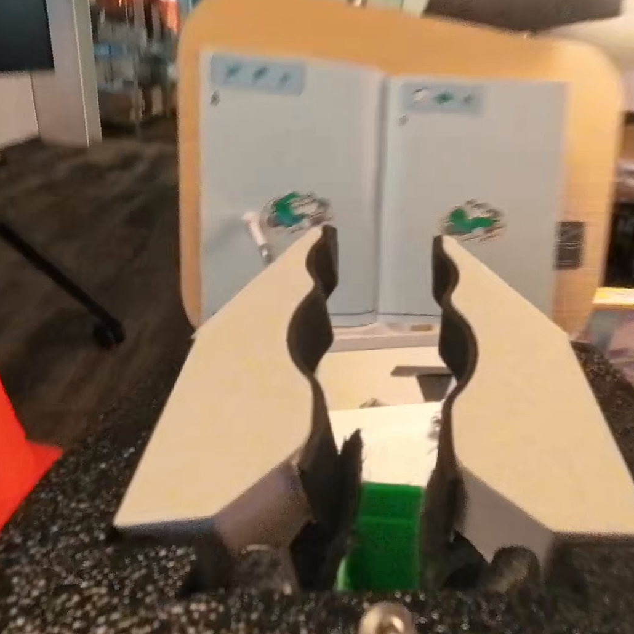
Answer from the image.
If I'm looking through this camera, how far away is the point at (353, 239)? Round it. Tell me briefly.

The point at (353, 239) has a depth from the camera of 13 inches.

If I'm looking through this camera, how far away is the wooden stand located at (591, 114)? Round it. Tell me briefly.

The wooden stand located at (591, 114) has a depth from the camera of 15 inches.

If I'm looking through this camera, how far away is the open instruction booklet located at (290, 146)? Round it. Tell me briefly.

The open instruction booklet located at (290, 146) has a depth from the camera of 13 inches.

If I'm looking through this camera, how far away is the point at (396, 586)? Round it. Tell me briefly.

The point at (396, 586) has a depth from the camera of 14 inches.

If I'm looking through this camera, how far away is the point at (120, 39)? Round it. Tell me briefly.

The point at (120, 39) has a depth from the camera of 193 inches.

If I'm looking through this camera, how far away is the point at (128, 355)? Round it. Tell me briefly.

The point at (128, 355) has a depth from the camera of 76 inches.

